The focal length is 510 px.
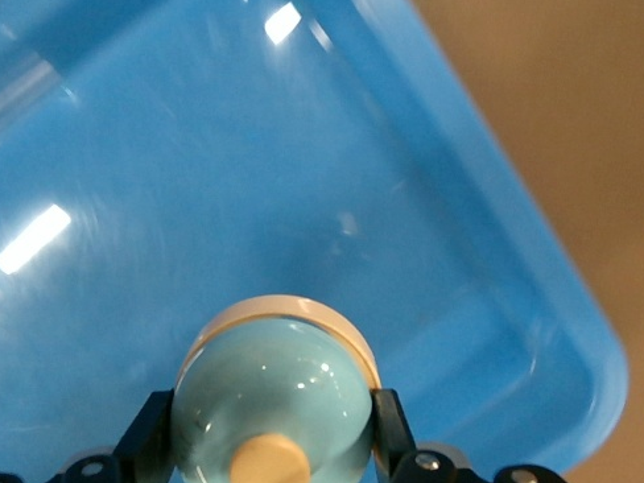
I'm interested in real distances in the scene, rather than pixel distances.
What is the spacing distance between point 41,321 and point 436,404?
17.4 cm

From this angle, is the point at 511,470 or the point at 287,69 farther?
the point at 287,69

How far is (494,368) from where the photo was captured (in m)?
0.23

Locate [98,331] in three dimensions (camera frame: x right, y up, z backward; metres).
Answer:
(-0.093, -0.038, -0.210)

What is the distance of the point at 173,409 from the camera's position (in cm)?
13.6

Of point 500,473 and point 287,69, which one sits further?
point 287,69

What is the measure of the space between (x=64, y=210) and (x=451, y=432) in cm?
19.3

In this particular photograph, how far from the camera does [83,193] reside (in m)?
0.20

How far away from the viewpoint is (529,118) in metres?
0.21

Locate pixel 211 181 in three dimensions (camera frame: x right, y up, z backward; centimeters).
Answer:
(-4.4, 2.4, -20.1)

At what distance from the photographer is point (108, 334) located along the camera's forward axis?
0.21 metres

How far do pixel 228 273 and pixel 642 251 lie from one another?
0.18m

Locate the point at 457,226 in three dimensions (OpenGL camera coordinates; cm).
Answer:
(5.6, 0.6, -21.4)

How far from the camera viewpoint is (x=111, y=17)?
17.3 centimetres

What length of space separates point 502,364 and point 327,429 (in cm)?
13.3

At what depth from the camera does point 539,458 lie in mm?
214

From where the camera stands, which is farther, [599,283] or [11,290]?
[599,283]

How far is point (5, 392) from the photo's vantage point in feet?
0.69

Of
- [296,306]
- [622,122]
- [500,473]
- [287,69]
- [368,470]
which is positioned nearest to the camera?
[500,473]

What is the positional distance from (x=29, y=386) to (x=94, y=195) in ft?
0.29

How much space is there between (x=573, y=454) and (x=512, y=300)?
67mm

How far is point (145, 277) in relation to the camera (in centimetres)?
20.7

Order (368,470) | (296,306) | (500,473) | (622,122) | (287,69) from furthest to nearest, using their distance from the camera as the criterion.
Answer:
(368,470)
(622,122)
(287,69)
(296,306)
(500,473)
